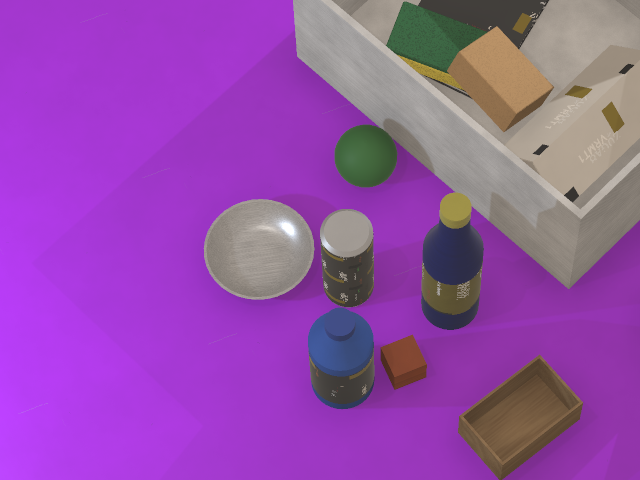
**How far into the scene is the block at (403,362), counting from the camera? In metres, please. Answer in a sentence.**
The camera is 2.33 m from the block at (403,362).

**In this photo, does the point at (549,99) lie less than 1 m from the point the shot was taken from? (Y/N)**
N

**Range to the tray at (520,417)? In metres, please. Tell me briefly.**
About 2.33 m.

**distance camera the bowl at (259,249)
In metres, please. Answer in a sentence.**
That's 2.42 m.

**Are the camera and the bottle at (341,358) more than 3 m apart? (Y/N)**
N

